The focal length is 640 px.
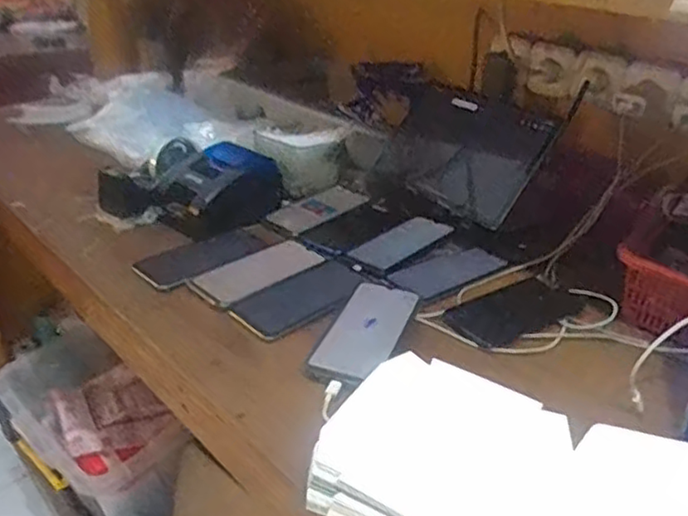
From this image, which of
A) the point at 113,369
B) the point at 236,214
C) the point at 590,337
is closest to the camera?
the point at 590,337

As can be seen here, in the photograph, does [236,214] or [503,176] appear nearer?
[236,214]

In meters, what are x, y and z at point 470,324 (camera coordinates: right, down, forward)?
(0.139, 0.074, 0.710)

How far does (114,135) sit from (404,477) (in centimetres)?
90.5

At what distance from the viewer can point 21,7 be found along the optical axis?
1.99 metres

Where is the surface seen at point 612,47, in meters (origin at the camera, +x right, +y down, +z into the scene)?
(0.401, -0.314, 0.962)

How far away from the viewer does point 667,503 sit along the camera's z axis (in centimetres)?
48.0

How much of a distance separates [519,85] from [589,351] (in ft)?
1.75

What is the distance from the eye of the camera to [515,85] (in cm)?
106.1

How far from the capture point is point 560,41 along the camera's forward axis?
101.5 cm

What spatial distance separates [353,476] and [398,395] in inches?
4.02

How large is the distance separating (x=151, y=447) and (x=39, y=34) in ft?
4.29

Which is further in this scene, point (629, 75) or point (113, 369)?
point (113, 369)

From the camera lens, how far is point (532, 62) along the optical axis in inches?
40.91

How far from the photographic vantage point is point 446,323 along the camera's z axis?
70.9 centimetres

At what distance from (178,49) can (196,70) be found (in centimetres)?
5.8

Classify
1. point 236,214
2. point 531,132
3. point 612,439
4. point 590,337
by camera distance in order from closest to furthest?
point 612,439 → point 590,337 → point 236,214 → point 531,132

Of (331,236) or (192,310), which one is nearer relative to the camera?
(192,310)

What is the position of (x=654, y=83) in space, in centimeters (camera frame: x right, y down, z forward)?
(43.9, -24.7, 91.1)

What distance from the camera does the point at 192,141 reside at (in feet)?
3.19

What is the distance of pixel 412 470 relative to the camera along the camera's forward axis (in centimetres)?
50.4

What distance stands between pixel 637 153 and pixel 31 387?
1.13 m

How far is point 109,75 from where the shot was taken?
52.77 inches
